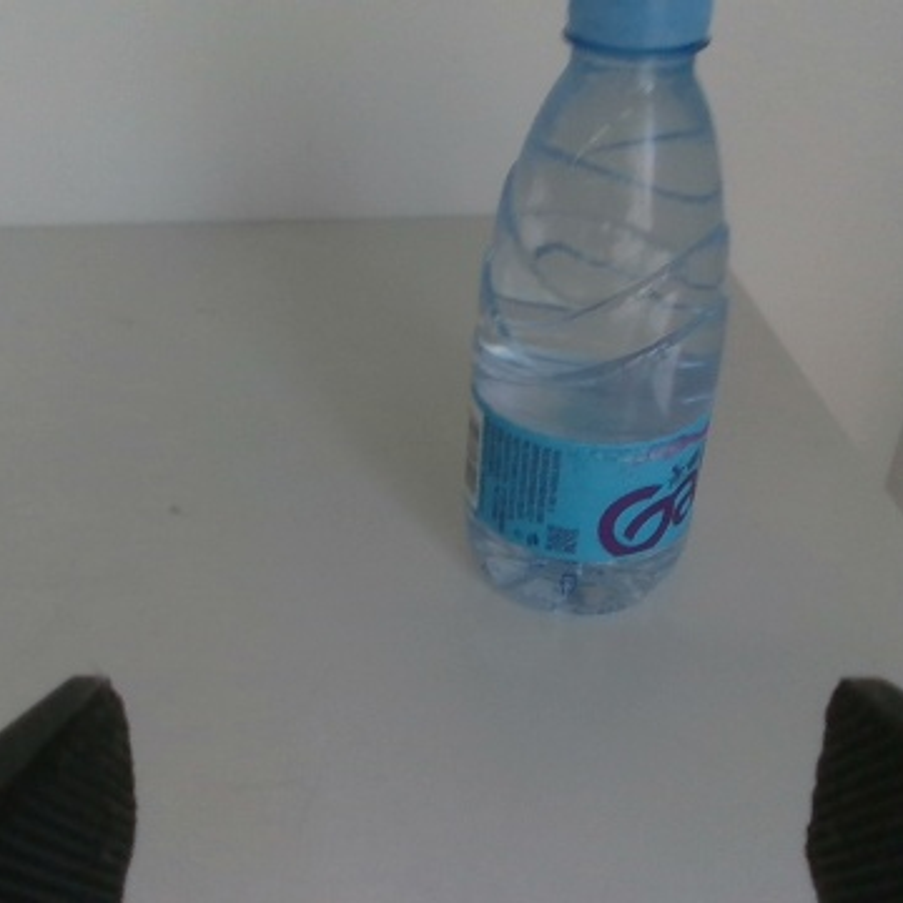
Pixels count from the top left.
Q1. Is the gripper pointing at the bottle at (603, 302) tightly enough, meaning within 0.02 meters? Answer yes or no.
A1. no

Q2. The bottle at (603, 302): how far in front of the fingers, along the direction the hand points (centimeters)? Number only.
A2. 15.9

